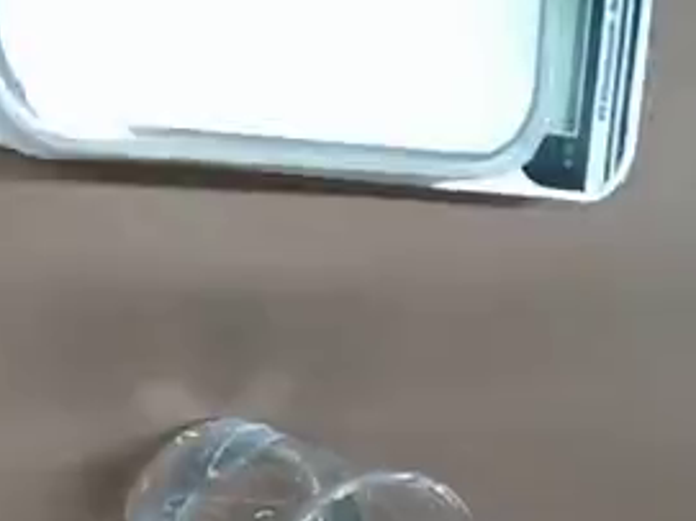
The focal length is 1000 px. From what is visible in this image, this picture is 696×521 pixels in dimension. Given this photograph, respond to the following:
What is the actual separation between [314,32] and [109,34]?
0.158ft

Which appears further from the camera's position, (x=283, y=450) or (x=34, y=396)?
(x=283, y=450)

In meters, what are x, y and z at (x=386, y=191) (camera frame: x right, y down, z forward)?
(0.010, -0.019, 0.280)

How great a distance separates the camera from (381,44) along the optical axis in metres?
0.236

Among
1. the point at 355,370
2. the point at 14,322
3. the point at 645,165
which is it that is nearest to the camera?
the point at 14,322

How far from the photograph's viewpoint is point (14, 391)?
22.6 centimetres

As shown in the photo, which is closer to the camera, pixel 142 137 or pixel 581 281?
pixel 142 137

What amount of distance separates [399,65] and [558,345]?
0.402 feet

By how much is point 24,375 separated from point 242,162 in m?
0.072

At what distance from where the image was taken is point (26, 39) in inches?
7.47

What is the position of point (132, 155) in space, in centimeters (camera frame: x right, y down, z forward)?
(-4.4, -2.1, 20.4)

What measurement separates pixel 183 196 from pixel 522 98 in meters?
0.089

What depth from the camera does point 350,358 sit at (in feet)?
0.911

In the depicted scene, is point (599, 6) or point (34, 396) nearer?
point (34, 396)

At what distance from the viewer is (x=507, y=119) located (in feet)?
0.850

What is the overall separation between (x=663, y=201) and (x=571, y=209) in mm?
42

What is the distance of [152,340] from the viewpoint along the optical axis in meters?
0.244

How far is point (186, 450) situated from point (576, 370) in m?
0.140

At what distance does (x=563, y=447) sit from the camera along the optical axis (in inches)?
12.84

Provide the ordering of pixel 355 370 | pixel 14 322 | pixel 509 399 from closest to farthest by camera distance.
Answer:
pixel 14 322 → pixel 355 370 → pixel 509 399

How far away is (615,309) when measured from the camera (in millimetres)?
334

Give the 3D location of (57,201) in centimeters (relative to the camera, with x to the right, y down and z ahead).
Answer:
(-6.8, -1.4, 22.9)

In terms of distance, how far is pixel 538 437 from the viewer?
0.319 m
